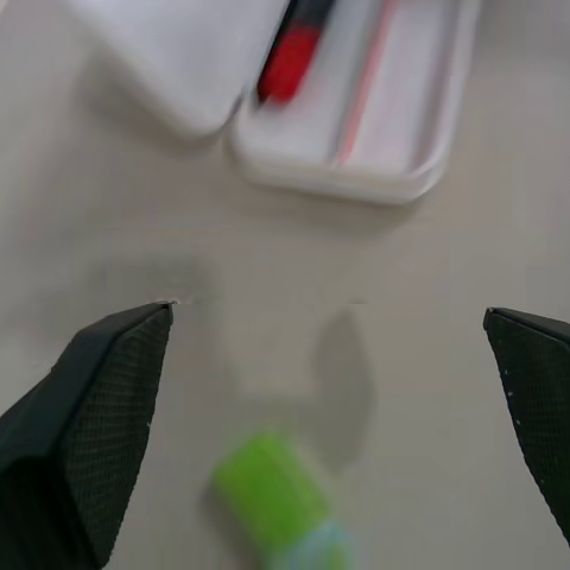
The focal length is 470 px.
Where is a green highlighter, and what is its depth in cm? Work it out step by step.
Location: (291, 531)
Opposite edges: (250, 537), (320, 491)
Apparent size = sqrt((320 - 250)**2 + (537 - 491)**2) = 84 px
Real size ~ 2.6 cm
Distance = focal length * real size / apparent size = 470 * 2.6 / 84 = 14.5 cm
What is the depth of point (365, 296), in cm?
17.8
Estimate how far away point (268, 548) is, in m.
0.146
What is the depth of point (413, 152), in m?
0.192
